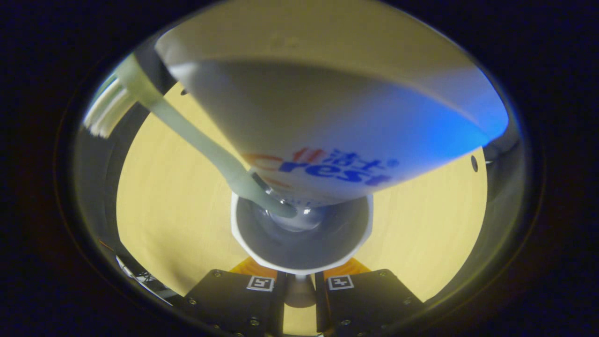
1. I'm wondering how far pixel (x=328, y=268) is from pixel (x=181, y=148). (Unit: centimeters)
About 31.4 cm.
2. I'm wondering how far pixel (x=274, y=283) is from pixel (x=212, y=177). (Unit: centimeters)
About 20.4 cm.
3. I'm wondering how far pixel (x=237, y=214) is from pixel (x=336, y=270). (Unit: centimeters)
About 7.3 cm.
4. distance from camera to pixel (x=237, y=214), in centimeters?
The camera is 7.8 cm from pixel (x=237, y=214).
